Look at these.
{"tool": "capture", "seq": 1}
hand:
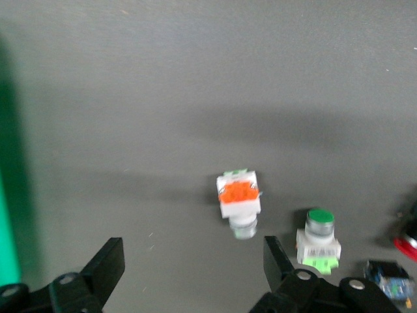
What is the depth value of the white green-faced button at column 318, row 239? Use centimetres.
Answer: 25.0 centimeters
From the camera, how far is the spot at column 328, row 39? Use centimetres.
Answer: 21.0 centimeters
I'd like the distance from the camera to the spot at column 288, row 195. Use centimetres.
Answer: 26.3 centimeters
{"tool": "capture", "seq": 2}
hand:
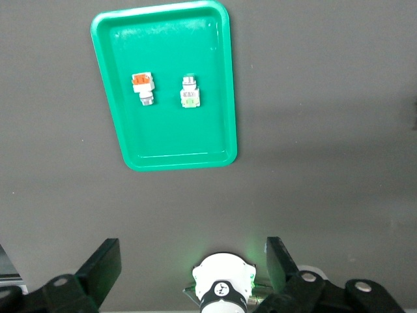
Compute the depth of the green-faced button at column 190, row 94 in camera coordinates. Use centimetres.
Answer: 51.7 centimeters
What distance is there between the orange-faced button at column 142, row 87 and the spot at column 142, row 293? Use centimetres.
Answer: 66.6 centimeters
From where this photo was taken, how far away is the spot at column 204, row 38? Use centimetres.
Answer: 49.8 centimeters
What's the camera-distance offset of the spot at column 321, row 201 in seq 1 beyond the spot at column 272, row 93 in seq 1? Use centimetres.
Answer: 3.7 centimeters
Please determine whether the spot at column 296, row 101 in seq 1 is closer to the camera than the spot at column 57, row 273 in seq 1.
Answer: Yes
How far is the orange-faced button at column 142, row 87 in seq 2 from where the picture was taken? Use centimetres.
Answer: 51.6 centimeters
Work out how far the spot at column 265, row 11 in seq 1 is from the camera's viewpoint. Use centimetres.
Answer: 20.4 centimeters
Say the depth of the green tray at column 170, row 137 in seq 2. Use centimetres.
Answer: 58.8 centimeters
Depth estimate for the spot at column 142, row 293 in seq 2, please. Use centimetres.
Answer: 82.2 centimeters
